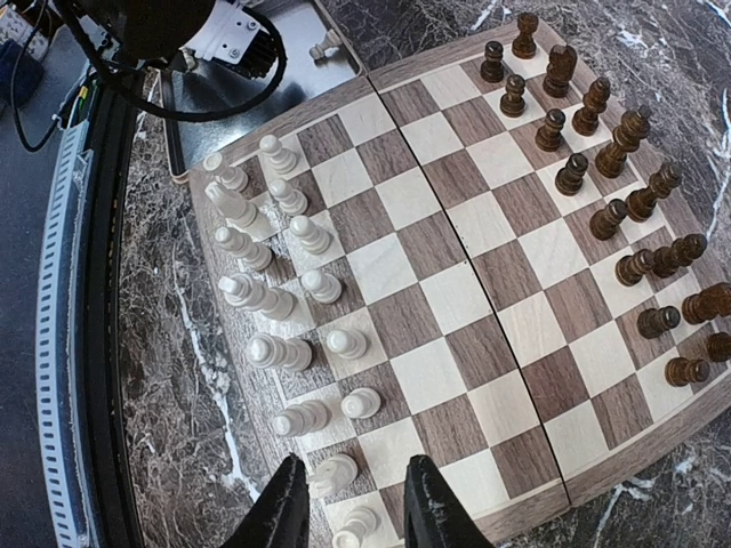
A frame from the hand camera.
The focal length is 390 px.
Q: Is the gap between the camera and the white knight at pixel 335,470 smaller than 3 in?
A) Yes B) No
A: B
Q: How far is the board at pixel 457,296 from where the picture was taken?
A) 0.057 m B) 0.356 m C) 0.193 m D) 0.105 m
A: C
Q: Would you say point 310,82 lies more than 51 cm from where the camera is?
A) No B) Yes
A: A
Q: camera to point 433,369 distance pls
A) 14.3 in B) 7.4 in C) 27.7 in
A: B
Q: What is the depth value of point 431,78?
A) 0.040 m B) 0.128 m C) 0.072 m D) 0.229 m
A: D
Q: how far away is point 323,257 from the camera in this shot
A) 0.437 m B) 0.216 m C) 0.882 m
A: B
